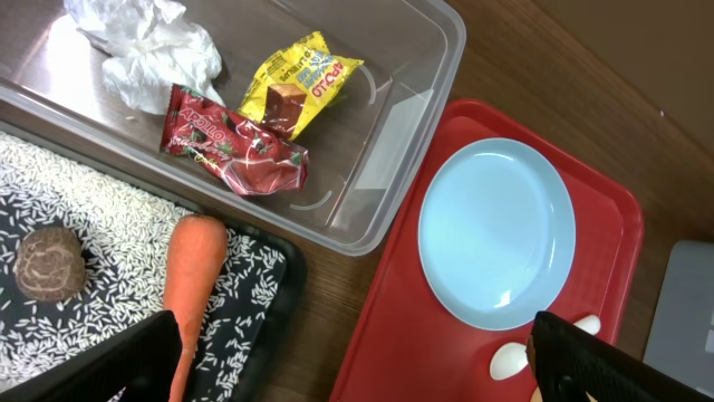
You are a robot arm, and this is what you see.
Query: Scanning the image column by column from right to left, which do you reach first, the yellow wrapper @ x=301, y=77 or the tissue?
(1) the tissue
(2) the yellow wrapper
Result: (2)
Query: Do you disagree or agree: the gripper isn't to the left of the tissue in the wrist camera image.
(1) disagree
(2) agree
Result: (2)
Query: After rotating the image 180 degrees, would the red wrapper @ x=259, y=162 be shown lower than the tissue?
(1) yes
(2) no
Result: (2)
Query: Which side edge, left or right, could the light blue bowl @ x=497, y=219 reach with the shorter sideways trip?
(1) left
(2) right
Result: (2)
